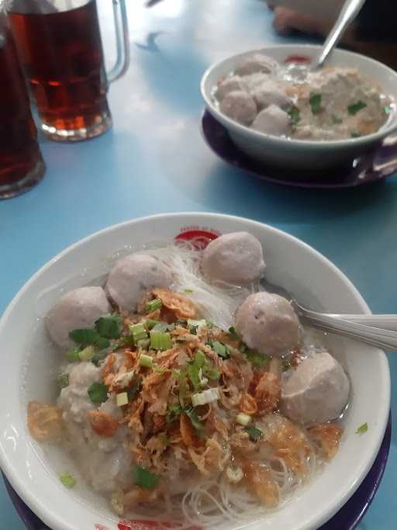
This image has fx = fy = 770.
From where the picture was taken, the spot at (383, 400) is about 328 mm away.
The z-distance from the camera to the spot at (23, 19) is 495 mm.
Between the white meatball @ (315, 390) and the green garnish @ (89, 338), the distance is 111 mm.
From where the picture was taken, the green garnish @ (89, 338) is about 371 mm away.
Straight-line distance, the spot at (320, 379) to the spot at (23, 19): 308 mm.
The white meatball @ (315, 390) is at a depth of 343 mm.
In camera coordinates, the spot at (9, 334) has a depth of 356 mm.
